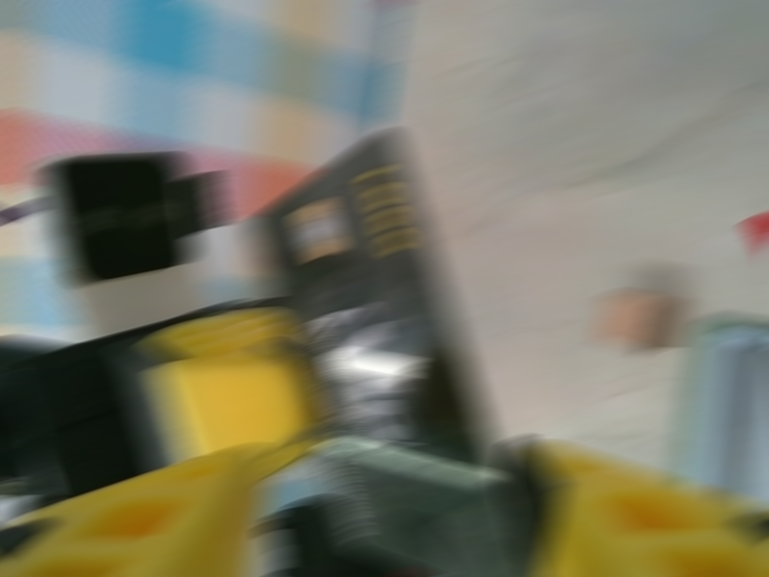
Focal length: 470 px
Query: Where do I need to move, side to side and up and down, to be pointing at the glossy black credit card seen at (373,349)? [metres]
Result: left 0.003 / up 0.021
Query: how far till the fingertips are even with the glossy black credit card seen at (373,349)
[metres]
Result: 0.011
